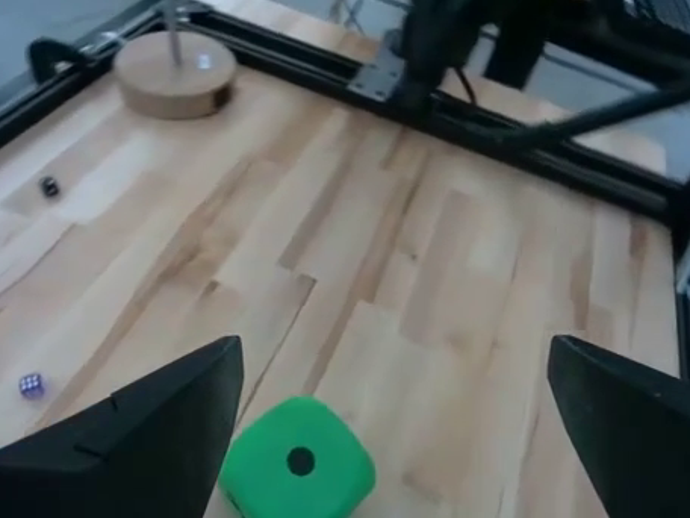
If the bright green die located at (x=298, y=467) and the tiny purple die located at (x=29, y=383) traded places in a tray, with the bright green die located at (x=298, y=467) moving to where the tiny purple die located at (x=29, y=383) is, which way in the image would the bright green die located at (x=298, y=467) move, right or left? Left
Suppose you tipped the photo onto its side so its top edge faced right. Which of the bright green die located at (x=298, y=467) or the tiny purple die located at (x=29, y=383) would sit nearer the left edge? The bright green die
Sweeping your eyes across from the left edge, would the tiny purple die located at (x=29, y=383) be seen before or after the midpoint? Before
